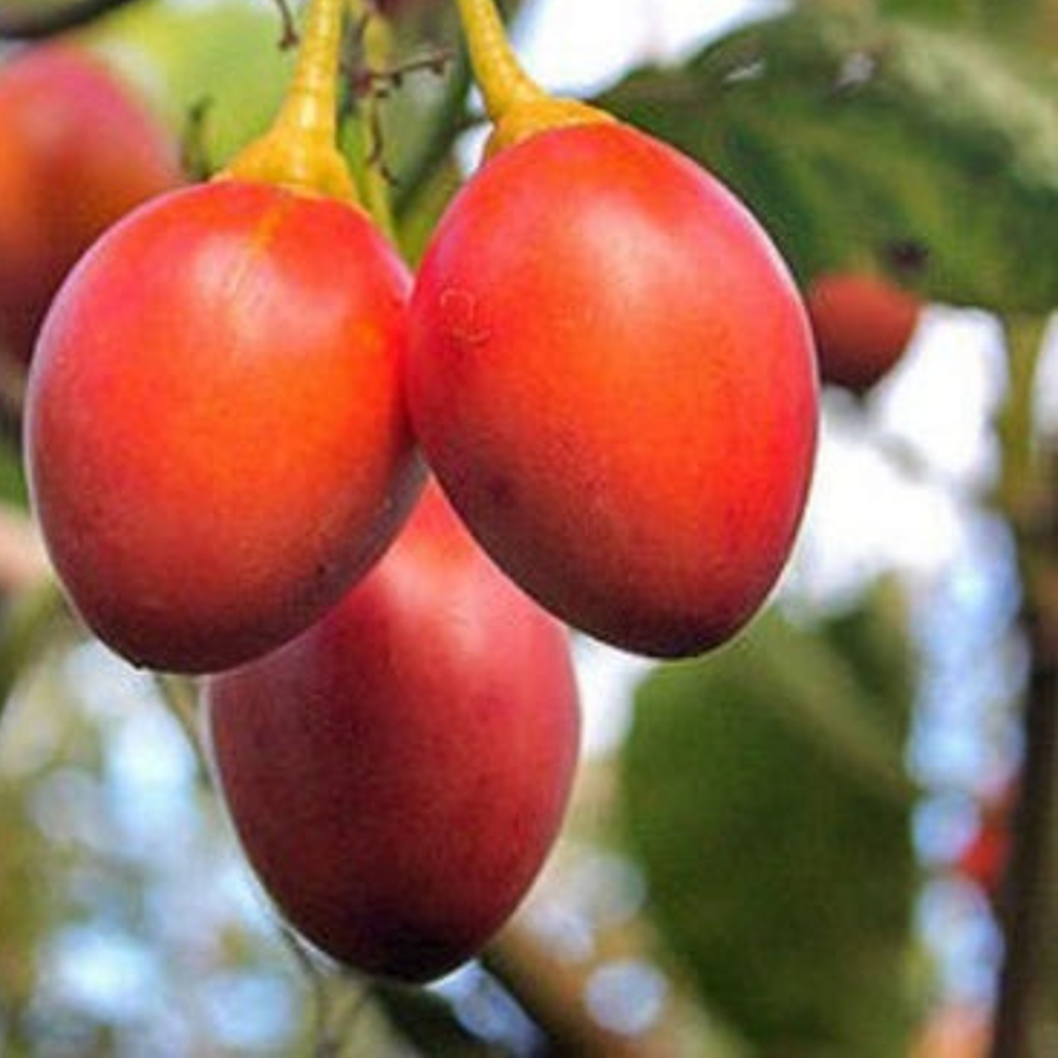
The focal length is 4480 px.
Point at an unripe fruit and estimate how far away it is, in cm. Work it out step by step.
Location: (615, 384)
Endpoints: (546, 131), (696, 650)
Apparent span = sqrt((696 - 546)**2 + (650 - 131)**2) = 540 px
Real span ~ 5.9 cm
Depth = focal length * real span / apparent span = 4480 * 5.9 / 540 = 48.9 cm
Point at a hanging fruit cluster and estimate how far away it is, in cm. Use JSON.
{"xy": [413, 396], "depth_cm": 49.9}
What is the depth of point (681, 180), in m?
0.502
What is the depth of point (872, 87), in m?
0.629
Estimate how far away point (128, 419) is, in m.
0.495
